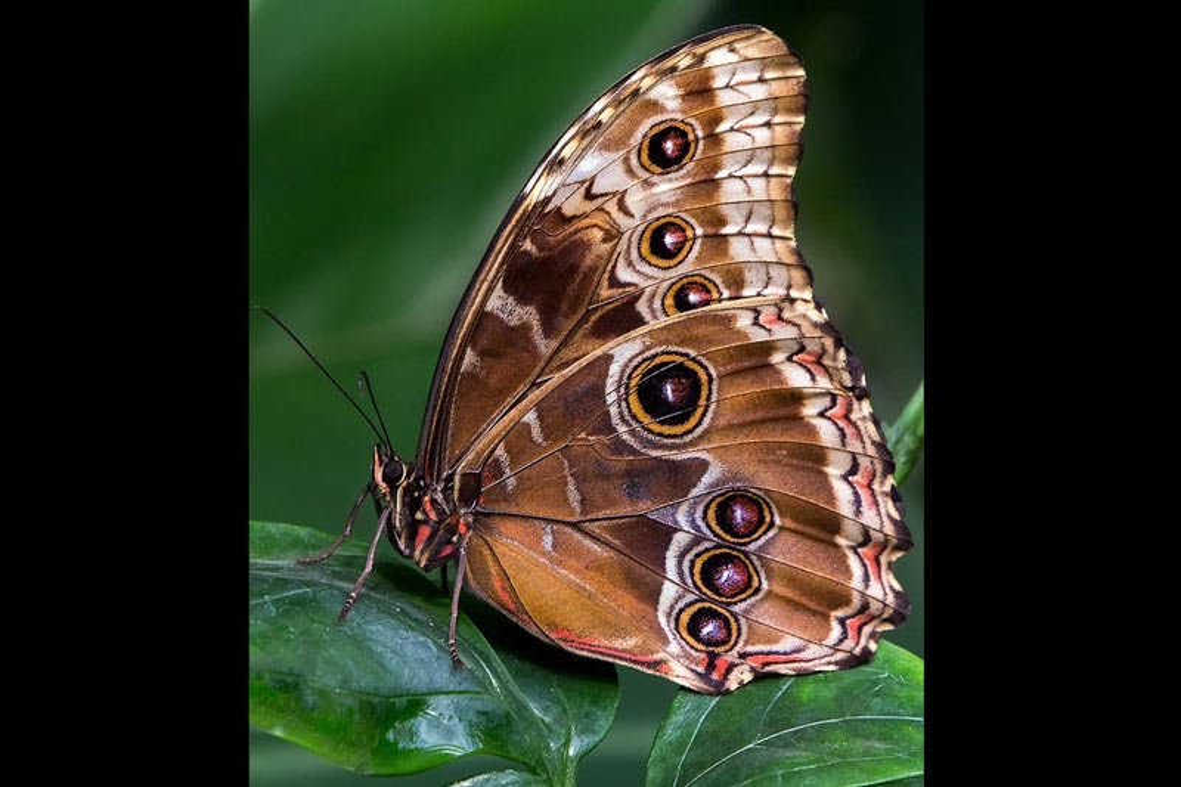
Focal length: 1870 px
Say the depth of the green leaf at pixel <406, 671>. Roughly is fine.
Answer:
203 mm
Along the viewing direction, how far away is the butterfly at pixel <656, 397>? Roughly is fine.
Answer:
232 mm
How far is pixel <650, 402> from me, looking through this camera? Roughly is fine.
Answer:
232 mm
What depth does the camera see pixel <580, 396> at? Roughly is fine.
Answer:
230 mm
Give me the depth of pixel <543, 328>. Roughly is fine.
Answer:
229 mm
Could you estimate how far pixel <914, 442> is from the camera? Roughly is fine.
Answer:
237 mm
